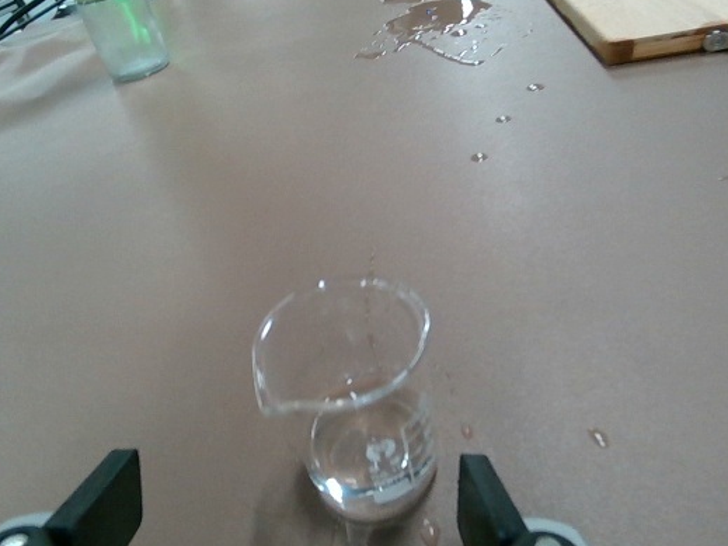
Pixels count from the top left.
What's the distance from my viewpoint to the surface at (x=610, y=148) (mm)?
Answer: 304 mm
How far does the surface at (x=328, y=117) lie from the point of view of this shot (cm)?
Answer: 40.9 cm
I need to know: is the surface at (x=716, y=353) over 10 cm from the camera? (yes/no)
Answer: yes
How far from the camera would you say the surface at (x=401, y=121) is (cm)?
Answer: 37.9 cm
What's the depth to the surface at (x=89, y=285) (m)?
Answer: 0.290 m
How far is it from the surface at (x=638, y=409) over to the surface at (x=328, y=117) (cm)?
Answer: 30.4 cm
